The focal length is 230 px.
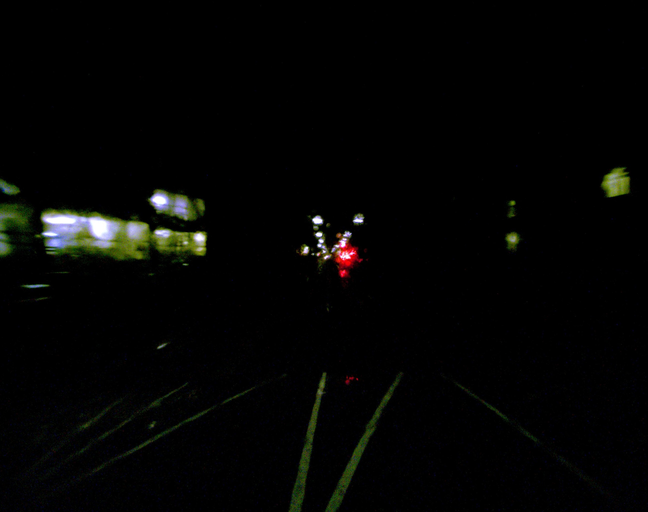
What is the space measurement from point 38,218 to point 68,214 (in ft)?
7.44

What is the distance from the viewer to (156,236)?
654 inches

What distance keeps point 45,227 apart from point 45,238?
20.9 inches

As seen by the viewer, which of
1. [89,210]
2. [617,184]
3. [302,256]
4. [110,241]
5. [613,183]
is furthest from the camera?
[302,256]

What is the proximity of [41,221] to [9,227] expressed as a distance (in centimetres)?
327

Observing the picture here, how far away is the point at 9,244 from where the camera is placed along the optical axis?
1186 centimetres

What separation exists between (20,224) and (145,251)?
549cm

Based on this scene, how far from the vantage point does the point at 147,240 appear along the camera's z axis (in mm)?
16285

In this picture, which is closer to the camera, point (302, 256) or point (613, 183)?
point (613, 183)

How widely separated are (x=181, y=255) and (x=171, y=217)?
14.3 feet

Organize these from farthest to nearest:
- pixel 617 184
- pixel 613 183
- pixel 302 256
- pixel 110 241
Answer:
pixel 302 256
pixel 613 183
pixel 617 184
pixel 110 241

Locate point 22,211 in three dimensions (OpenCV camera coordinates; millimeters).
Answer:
(-15472, -2406, 11634)

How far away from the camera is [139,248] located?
53.1ft

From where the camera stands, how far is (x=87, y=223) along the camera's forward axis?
52.4 feet

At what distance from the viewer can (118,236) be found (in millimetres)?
14668

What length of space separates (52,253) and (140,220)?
14.9 feet

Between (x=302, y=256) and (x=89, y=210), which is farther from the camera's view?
(x=302, y=256)

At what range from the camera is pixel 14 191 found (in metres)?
10.1

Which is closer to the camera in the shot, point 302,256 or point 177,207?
point 177,207

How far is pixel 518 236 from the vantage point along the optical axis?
23.2 metres

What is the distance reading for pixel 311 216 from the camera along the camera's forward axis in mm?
25427

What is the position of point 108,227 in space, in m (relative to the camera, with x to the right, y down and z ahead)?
(-16.78, -2.38, 17.59)

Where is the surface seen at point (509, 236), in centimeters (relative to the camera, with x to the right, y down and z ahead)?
(1997, -240, 2471)
